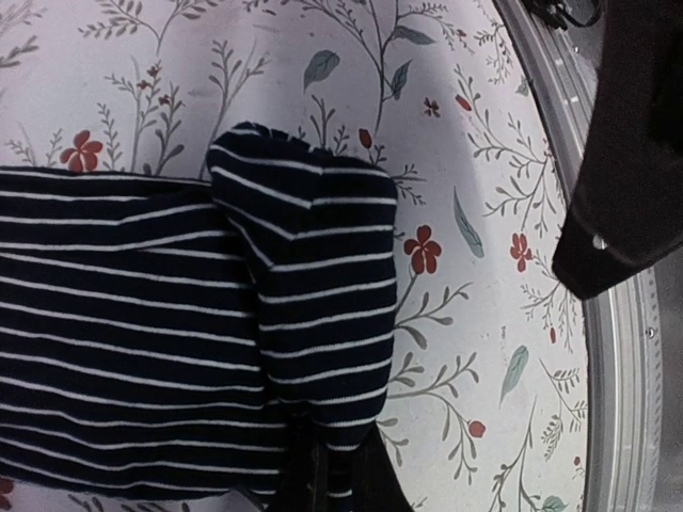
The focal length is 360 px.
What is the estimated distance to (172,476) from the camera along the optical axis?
78mm

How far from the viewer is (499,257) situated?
155 mm

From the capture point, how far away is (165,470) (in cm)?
7.8

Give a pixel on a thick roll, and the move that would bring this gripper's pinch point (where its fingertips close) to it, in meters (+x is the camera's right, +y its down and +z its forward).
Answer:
(310,277), offset (-0.007, -0.045, -0.010)

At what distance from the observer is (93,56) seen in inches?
3.70

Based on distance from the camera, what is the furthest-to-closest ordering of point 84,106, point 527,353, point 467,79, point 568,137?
point 568,137 → point 467,79 → point 527,353 → point 84,106

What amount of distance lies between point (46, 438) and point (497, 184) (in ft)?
0.657

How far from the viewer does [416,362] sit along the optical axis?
12.4cm

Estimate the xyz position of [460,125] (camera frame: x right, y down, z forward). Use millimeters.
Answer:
(59, -60, 162)

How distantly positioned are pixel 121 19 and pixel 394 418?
0.177m

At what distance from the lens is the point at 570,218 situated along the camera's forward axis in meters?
0.091

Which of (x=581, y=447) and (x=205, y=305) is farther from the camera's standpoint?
(x=581, y=447)

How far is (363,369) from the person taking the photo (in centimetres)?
8.6

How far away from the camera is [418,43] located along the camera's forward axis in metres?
0.164

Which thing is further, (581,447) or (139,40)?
(581,447)

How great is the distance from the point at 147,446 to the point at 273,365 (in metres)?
0.042

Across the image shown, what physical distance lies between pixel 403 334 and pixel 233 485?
2.96 inches

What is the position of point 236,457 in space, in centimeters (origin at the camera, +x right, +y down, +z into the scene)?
(-2.8, 5.6, 8.6)
